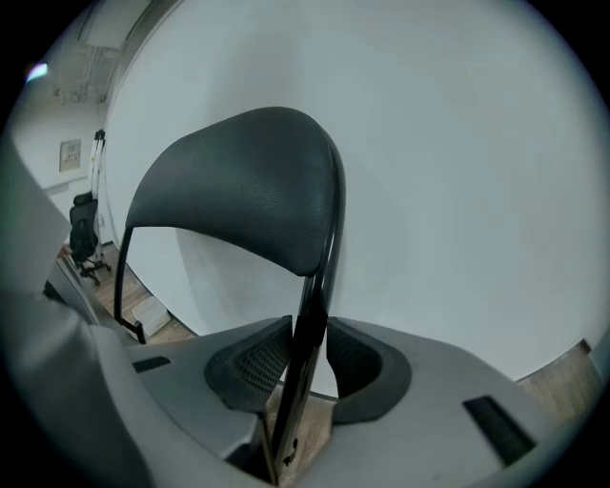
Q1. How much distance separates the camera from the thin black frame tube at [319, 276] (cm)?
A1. 10.4cm

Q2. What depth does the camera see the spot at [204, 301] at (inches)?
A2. 15.2in

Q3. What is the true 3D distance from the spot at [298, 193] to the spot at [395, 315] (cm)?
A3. 25.8cm

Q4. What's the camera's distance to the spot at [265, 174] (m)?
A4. 0.111m

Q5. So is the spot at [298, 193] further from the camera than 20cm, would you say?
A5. no

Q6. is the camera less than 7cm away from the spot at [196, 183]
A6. no

